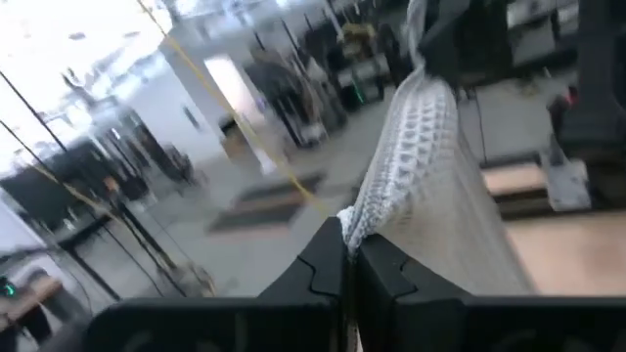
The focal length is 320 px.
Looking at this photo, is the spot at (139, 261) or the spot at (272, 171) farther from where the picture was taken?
spot at (272, 171)

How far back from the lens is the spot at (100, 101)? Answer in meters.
4.06

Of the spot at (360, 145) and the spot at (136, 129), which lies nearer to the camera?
spot at (360, 145)

